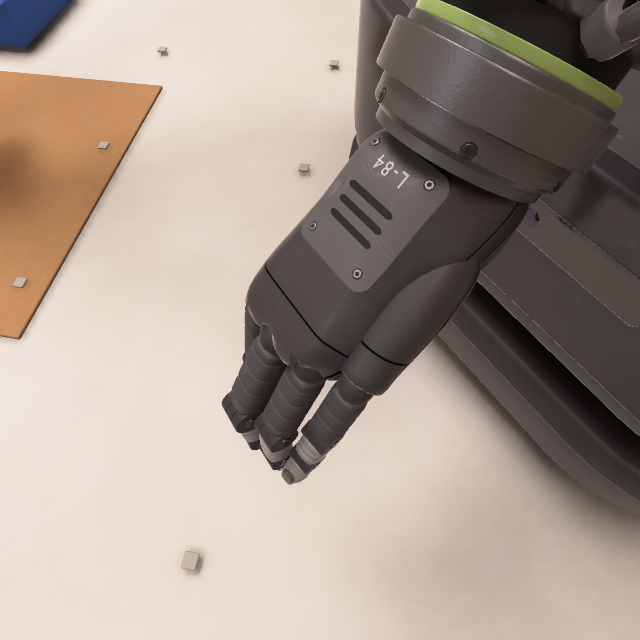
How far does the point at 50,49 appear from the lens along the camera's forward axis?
0.670 m

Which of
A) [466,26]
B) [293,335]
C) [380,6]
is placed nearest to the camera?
[466,26]

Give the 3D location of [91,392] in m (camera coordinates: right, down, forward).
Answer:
(-0.210, 0.067, 0.402)

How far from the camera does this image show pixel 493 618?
31.0cm

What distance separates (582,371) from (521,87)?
20.2 cm

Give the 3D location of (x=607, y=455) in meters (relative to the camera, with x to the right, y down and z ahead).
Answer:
(0.172, 0.081, 0.261)

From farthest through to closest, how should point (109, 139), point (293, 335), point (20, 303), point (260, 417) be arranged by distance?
point (109, 139), point (20, 303), point (260, 417), point (293, 335)

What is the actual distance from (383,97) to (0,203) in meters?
0.565

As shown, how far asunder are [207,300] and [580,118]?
390mm

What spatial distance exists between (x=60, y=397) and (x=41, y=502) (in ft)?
0.295

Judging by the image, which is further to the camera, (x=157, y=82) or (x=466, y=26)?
(x=157, y=82)

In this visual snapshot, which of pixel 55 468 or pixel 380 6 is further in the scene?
pixel 55 468

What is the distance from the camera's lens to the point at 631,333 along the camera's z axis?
202 millimetres

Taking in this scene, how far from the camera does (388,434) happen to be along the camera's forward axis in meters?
0.374

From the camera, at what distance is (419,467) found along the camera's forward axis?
0.361 metres

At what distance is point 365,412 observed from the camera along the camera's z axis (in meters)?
0.384

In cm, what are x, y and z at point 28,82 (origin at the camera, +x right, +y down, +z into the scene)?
(-41.7, -34.0, 62.4)

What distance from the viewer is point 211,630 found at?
0.312 m

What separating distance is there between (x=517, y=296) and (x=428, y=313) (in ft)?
0.511

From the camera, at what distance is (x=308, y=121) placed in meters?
0.571

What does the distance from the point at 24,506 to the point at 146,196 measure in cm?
34.1

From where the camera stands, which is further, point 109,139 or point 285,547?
point 109,139

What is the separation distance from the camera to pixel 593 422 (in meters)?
0.268
